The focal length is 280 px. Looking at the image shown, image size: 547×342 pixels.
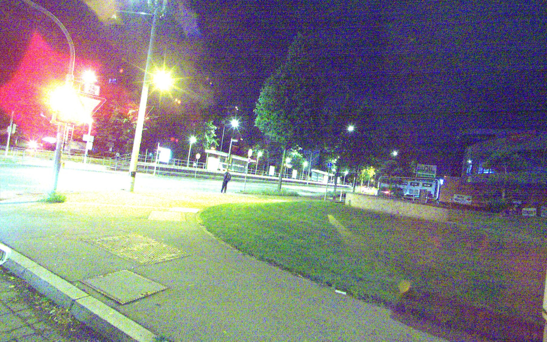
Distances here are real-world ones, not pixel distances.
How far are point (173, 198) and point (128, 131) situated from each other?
3929 cm

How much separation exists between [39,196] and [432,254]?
11.4 meters

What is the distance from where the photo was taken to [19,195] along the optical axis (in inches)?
365

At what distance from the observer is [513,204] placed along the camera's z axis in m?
10.8

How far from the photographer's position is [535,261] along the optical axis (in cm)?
510

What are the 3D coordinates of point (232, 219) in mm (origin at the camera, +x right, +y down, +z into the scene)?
(-1130, 1054, 7567)

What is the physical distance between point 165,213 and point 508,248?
8.40 m

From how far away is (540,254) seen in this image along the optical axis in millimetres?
5453

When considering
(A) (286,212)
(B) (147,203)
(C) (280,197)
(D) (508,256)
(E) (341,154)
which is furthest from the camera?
(E) (341,154)

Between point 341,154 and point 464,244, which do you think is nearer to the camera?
point 464,244

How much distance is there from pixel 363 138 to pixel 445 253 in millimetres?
32124

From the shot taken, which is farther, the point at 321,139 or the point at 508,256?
the point at 321,139

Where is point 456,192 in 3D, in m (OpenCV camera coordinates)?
(36.27, 2.59, 56.03)

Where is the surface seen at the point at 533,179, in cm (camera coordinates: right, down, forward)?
(3628, 18, 3941)

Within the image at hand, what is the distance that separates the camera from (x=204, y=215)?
27.2 feet

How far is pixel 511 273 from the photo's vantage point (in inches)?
180

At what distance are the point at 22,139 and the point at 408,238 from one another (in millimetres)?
62810

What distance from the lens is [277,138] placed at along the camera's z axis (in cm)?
2399

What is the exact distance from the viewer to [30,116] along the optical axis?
138ft

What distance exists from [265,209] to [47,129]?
1989 inches

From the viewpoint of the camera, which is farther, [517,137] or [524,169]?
[517,137]

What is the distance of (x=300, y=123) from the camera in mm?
22954

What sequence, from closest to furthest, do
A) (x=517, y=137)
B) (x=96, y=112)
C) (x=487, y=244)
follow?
(x=487, y=244)
(x=96, y=112)
(x=517, y=137)
